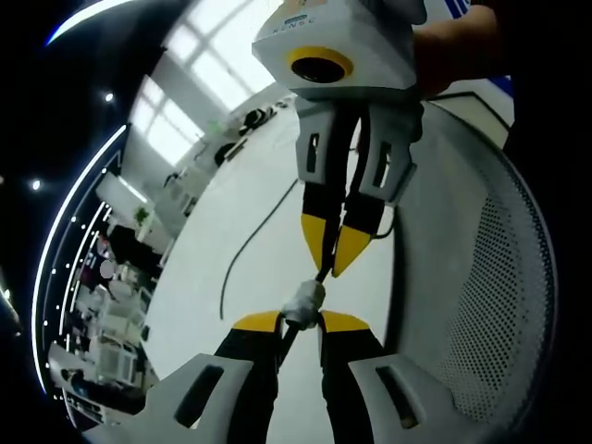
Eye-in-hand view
Quick check: how far is pixel (408, 223) from pixel (356, 307)? [inches] Round it. Approximately 7 inches.
How far is pixel (408, 223) from me, looking through this camera? [inches] Round it. Approximately 13 inches.
is pixel (224, 105) nearer to camera compared to pixel (316, 232)
Reply YES or NO. NO.
In three-dimensional space, how far apart are pixel (316, 232) and pixel (260, 141)? [inches] Round it. Approximately 46 inches.
How far from the camera would you say pixel (260, 141) is? [inches] Round it. Approximately 45 inches.
